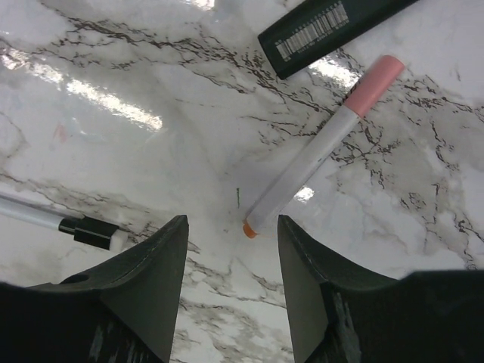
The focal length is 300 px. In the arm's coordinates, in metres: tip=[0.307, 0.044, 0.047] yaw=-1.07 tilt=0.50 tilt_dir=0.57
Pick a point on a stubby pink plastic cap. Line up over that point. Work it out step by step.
Stubby pink plastic cap: at (386, 71)
Where the gripper would land: (236, 194)
Offset right in the picture ≈ 0.076 m
Offset up in the picture ≈ 0.070 m
Picture right, in the arm's axes = (cos(yaw), sin(yaw)) = (cos(-1.07), sin(-1.07)) = (0.480, -0.877)
Picture up, in the arm's axes = (-sin(yaw), cos(yaw)) = (0.877, 0.480)
Move = offset right × picture right + offset up × picture up = 0.076 × (0.480, -0.877) + 0.070 × (0.877, 0.480) = (0.098, -0.033) m
Target = tip + move = (0.307, 0.044) + (0.098, -0.033) = (0.405, 0.011) m
Distance to move = √(0.098² + (-0.033)²) = 0.103 m
Lined up before the move (within 0.02 m)? 0.103 ≥ 0.02, so no
